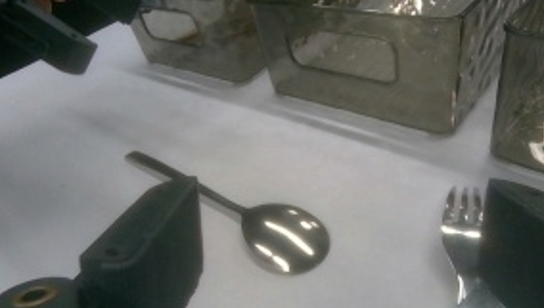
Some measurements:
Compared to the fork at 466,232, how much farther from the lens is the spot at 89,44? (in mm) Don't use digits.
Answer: Fifty-one millimetres.
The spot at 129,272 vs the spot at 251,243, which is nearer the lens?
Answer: The spot at 129,272.
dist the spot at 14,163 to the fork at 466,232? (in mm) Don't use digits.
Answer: Three hundred forty-three millimetres.
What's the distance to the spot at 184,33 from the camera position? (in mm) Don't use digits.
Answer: Three hundred seventy-two millimetres.
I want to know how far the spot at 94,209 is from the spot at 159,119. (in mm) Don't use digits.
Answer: One hundred millimetres.
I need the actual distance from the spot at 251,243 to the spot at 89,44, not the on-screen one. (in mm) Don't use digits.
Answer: One hundred thirty-seven millimetres.
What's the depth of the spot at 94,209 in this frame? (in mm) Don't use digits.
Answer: Two hundred eighty-one millimetres.
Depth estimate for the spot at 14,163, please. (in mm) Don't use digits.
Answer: Three hundred fifty-two millimetres.
